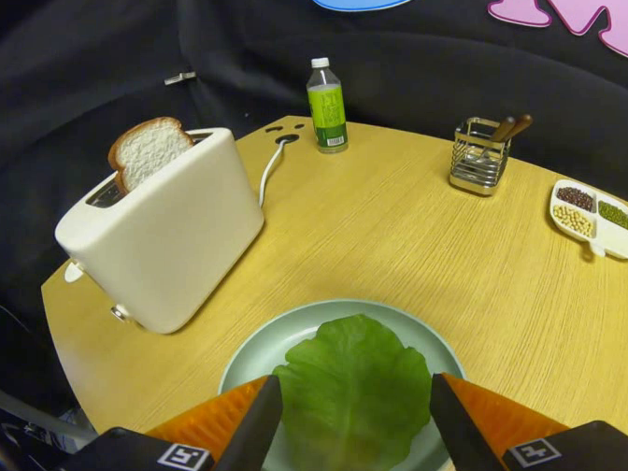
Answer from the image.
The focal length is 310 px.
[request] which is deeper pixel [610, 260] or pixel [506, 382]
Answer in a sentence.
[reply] Seen from the camera, of pixel [610, 260] and pixel [506, 382] the further one is pixel [610, 260].
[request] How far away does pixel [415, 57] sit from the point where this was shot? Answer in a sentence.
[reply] Seen from the camera, pixel [415, 57] lies at a depth of 492 millimeters.
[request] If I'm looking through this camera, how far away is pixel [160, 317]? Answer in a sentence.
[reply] The camera is separated from pixel [160, 317] by 274 millimeters.
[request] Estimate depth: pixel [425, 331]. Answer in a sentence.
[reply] The camera's distance to pixel [425, 331] comes out to 227 millimeters.
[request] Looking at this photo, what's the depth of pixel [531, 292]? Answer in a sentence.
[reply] Pixel [531, 292] lies at roughly 257 millimeters from the camera.
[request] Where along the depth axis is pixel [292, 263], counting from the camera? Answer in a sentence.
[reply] The z-distance from the camera to pixel [292, 263] is 360 millimeters.
